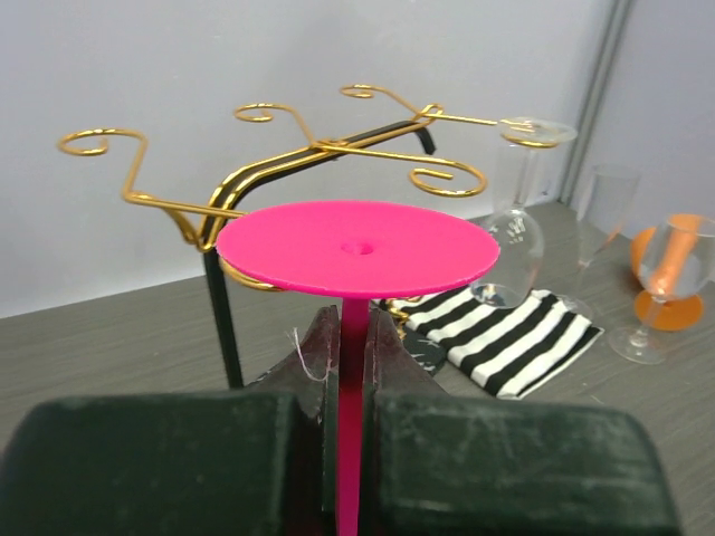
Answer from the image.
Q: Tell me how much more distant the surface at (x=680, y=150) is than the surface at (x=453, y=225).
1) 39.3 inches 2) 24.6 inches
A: 2
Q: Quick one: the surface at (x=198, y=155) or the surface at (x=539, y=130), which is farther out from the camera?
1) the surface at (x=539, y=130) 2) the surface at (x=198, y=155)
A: 2
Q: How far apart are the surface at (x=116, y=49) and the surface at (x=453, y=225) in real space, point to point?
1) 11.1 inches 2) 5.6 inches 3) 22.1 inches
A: 3
